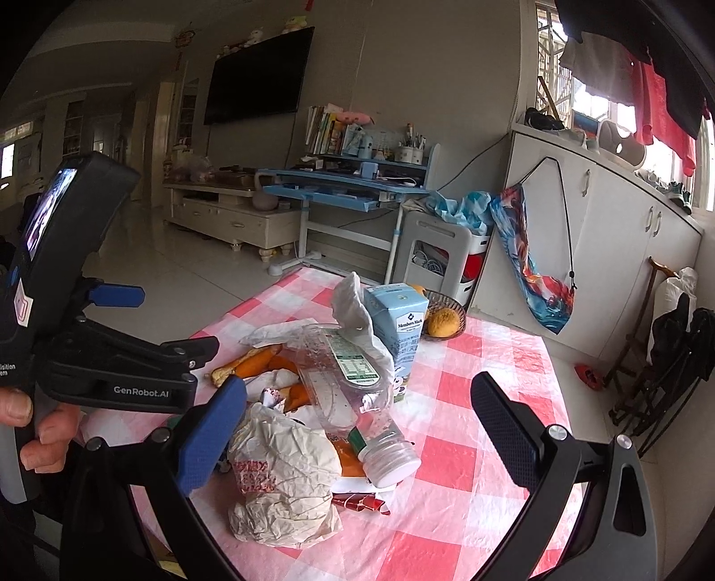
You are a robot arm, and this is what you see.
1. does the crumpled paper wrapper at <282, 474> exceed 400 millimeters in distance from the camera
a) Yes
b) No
b) No
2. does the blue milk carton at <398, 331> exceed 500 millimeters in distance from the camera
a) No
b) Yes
a) No
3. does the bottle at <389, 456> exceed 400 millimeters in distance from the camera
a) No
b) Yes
a) No
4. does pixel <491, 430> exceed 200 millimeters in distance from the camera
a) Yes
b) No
b) No
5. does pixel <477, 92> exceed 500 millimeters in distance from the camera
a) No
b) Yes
b) Yes
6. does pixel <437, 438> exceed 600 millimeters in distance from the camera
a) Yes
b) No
b) No
